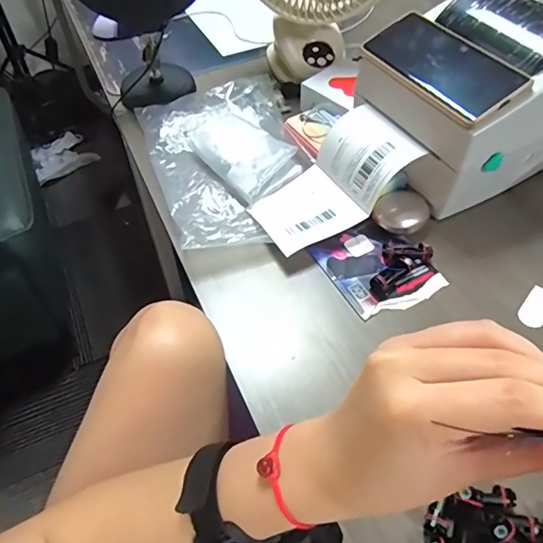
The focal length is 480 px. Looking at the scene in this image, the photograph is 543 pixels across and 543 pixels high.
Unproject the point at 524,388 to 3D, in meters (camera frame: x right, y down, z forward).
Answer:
(0.093, 0.043, 0.182)

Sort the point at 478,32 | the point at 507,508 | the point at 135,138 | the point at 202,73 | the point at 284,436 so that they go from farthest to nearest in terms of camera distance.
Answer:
1. the point at 202,73
2. the point at 135,138
3. the point at 478,32
4. the point at 507,508
5. the point at 284,436

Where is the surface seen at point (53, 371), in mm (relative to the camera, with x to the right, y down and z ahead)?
(-538, 244, 1187)

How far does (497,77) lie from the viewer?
0.451m

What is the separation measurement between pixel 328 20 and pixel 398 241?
1.068 ft

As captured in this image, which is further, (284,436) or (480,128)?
(480,128)

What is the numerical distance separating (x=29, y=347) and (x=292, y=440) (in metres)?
1.026

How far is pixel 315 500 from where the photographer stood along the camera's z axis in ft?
0.803

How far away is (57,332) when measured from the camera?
3.733 feet

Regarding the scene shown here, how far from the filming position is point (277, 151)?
22.07 inches

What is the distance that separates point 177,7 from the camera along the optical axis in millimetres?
589

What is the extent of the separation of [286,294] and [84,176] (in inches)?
54.88

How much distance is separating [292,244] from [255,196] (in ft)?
0.290

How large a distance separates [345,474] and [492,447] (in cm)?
6.4

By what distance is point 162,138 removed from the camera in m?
0.624

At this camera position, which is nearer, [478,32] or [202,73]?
[478,32]

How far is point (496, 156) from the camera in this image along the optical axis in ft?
1.546

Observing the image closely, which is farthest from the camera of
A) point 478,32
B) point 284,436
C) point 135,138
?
point 135,138

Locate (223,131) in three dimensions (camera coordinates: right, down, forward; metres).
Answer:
(-0.060, -0.176, 0.594)

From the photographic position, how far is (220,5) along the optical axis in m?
0.855

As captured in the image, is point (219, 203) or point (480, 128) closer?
point (480, 128)

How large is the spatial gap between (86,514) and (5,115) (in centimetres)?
124.1

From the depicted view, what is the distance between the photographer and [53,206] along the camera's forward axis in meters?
1.602
